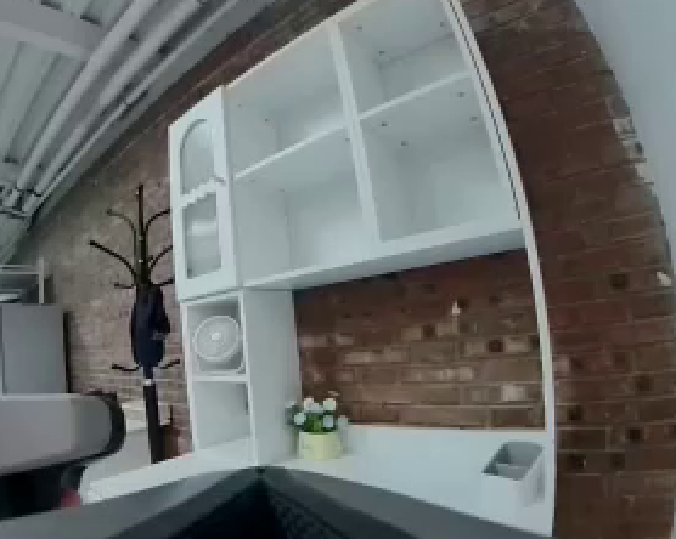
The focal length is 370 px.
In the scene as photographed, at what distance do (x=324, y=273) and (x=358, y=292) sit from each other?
0.268m

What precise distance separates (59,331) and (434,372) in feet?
9.154

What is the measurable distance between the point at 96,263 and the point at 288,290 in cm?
181.3

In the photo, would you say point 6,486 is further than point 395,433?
No

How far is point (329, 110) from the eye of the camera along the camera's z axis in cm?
115.3

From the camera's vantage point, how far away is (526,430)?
2.699 ft

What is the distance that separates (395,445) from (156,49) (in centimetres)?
196.4

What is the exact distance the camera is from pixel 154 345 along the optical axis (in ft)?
3.944

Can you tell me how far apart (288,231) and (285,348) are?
386 mm

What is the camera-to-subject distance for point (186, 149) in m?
1.155

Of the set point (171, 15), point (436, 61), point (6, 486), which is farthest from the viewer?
point (171, 15)

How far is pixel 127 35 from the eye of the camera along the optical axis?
4.515 feet

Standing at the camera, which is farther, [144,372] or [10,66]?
[10,66]

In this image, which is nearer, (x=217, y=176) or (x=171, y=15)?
(x=217, y=176)

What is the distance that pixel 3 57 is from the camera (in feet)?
4.985

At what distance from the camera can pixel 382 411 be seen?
41.77 inches

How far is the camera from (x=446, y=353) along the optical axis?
0.981 meters

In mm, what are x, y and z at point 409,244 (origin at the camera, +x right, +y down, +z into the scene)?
(144, -51, 741)

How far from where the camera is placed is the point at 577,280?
830 mm

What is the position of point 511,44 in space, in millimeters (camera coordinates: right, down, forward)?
(498, -619, 926)

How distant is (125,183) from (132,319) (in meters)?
1.194

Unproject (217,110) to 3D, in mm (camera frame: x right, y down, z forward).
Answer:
(-361, -505, 1060)

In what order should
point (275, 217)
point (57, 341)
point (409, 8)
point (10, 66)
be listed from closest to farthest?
point (409, 8) → point (275, 217) → point (10, 66) → point (57, 341)
